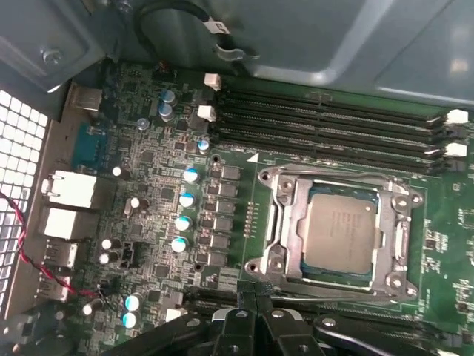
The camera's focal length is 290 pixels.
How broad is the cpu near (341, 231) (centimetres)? In reality, the cpu near (341, 231) is 4.0 cm wide.
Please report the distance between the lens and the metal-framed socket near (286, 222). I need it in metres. In this image, the depth of the metal-framed socket near (286, 222) is roughly 0.175 m.
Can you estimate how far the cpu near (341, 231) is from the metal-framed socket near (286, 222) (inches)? The metal-framed socket near (286, 222) and the cpu near (341, 231) are 1.3 in apart.
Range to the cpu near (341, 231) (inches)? In this image, the depth of the cpu near (341, 231) is roughly 6.8 in.
